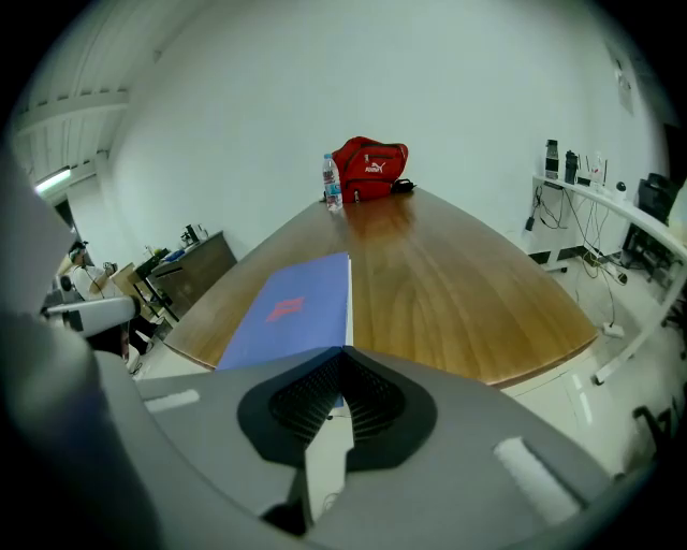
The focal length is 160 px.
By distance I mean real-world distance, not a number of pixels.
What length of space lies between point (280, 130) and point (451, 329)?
3.777 ft

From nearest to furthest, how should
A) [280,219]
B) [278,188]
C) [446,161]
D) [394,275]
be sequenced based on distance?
1. [394,275]
2. [446,161]
3. [278,188]
4. [280,219]

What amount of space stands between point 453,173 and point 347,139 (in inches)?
24.70

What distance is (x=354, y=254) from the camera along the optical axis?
0.910 ft

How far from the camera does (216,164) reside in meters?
0.852

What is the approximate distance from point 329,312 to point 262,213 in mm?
1148

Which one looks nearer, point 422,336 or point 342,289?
point 422,336

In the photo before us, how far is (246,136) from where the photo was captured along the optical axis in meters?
0.748

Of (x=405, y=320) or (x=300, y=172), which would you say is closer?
(x=405, y=320)

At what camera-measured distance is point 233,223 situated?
1.115 metres

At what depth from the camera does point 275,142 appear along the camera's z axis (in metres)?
0.768

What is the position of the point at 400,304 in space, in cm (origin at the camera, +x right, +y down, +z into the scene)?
(5.8, 3.4, 16.1)

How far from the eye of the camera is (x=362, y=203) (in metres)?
0.610

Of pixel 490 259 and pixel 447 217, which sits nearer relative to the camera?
pixel 490 259

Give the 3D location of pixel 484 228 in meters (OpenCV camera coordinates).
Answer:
(0.262, -0.081, 0.244)

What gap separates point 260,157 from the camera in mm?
825

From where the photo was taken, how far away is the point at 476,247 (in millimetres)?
206

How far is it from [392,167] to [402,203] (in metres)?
0.265

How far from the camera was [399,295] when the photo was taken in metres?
0.172

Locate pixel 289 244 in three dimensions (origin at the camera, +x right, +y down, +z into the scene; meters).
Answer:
(-0.145, -0.071, 0.410)

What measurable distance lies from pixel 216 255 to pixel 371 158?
1326 mm

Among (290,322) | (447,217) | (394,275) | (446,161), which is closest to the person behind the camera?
(290,322)

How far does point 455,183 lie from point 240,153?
1.345 m
